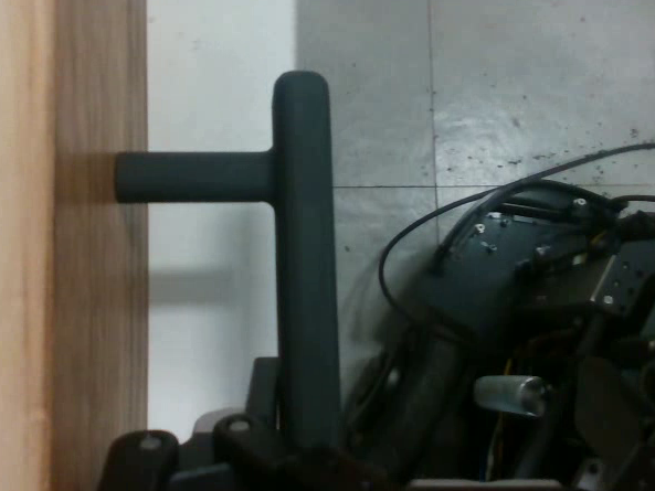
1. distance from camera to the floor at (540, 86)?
Roughly 0.842 m.
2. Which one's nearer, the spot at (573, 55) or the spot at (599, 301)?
The spot at (599, 301).
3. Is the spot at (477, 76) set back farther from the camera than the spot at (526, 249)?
Yes
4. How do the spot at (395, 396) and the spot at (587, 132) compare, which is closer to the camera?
The spot at (395, 396), I think.
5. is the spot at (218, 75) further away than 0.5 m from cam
Yes
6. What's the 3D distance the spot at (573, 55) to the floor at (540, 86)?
0.062 m
